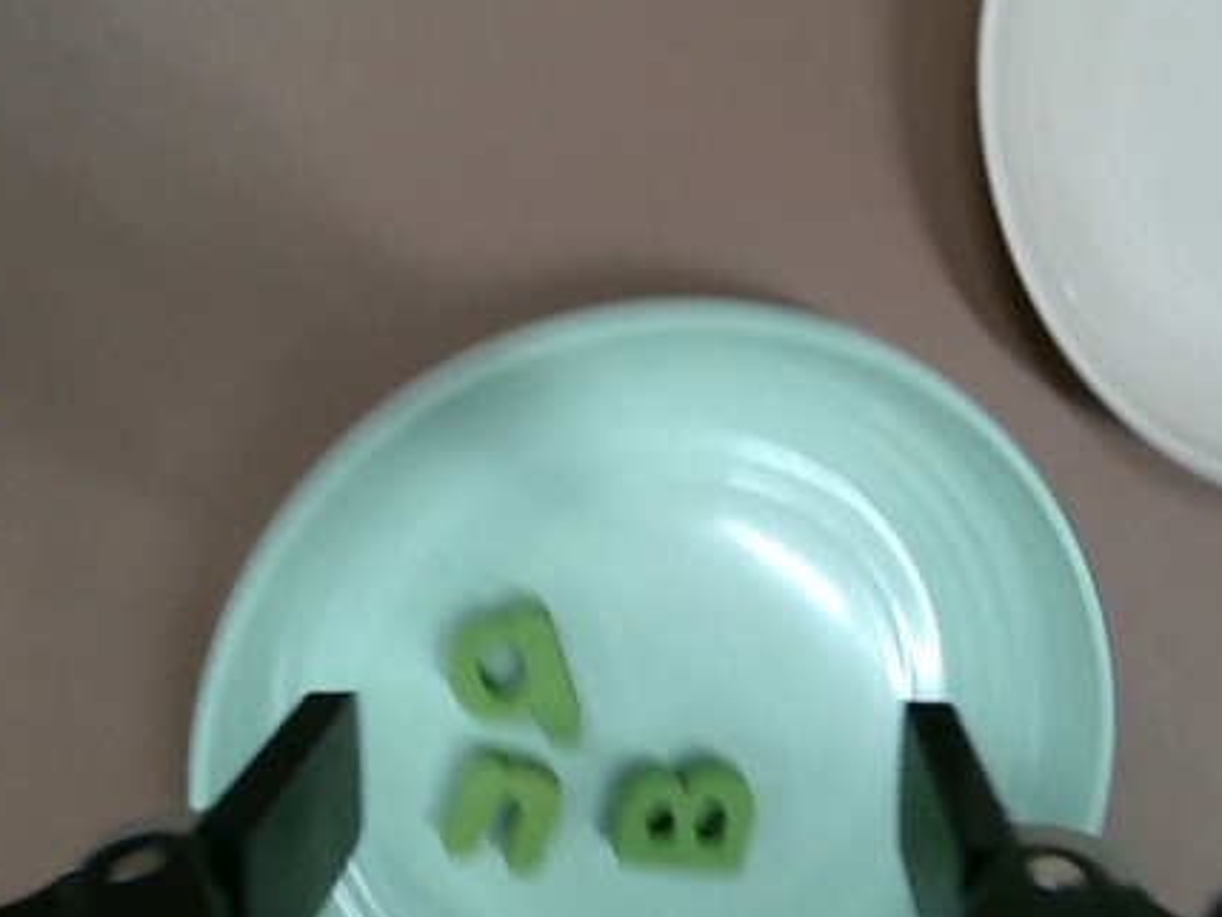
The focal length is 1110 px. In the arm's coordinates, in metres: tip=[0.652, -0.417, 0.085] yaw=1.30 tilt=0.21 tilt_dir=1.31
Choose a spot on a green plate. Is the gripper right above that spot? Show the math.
Green plate: at (920, 509)
Where the gripper would land: (574, 595)
Gap right in the picture ~ 0.079 m
Gap up in the picture ~ 0.017 m
Picture right, in the arm's axes = (cos(yaw), sin(yaw)) = (cos(1.30), sin(1.30)) = (0.267, 0.964)
Picture up, in the arm's axes = (-sin(yaw), cos(yaw)) = (-0.964, 0.267)
Move = gap right * picture right + gap up * picture up = 0.079 * (0.267, 0.964) + 0.017 * (-0.964, 0.267) = (0.005, 0.081) m
New position = tip + move = (0.652, -0.417) + (0.005, 0.081) = (0.657, -0.336) m
Distance to move = sqrt(0.005**2 + 0.081**2) = 0.081 m
Lined up (within 0.02 m)? 0.081 >= 0.02, so no
